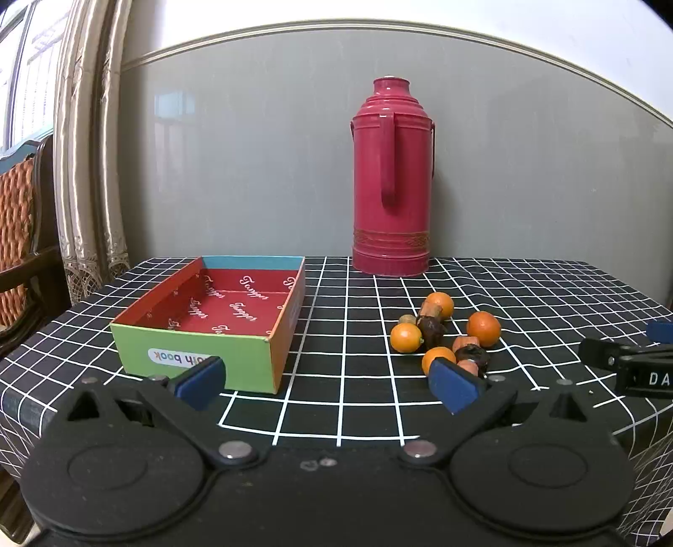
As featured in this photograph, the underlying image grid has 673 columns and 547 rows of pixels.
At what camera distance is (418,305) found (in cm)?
43.5

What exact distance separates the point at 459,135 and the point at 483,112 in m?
0.090

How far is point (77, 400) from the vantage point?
6.5 centimetres

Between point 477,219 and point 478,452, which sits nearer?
point 478,452

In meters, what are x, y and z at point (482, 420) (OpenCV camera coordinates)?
(0.039, 0.035, 0.068)

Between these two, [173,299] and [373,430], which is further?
[173,299]

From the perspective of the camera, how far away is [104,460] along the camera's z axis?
4.5 centimetres

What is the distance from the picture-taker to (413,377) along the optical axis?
281 millimetres

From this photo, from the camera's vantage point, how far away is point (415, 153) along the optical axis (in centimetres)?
48.1

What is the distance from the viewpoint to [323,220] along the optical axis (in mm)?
678

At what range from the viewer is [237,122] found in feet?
2.021

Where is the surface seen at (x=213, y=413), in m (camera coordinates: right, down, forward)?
(-0.096, 0.106, 0.230)

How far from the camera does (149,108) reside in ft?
1.980

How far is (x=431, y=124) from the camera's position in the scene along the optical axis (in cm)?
49.2

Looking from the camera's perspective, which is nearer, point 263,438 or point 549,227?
point 263,438

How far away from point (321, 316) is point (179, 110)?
0.617 m

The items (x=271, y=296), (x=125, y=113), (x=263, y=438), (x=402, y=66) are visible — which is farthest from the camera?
(x=125, y=113)

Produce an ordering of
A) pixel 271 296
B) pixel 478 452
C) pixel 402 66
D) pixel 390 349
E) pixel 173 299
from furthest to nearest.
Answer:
pixel 402 66, pixel 271 296, pixel 173 299, pixel 390 349, pixel 478 452

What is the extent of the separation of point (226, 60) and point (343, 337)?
2.213ft

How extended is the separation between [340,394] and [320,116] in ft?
1.887

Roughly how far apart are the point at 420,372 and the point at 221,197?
1.928 feet

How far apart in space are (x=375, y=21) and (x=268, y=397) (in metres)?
0.763

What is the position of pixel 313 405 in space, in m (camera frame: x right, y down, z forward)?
(-0.014, 0.101, 0.248)
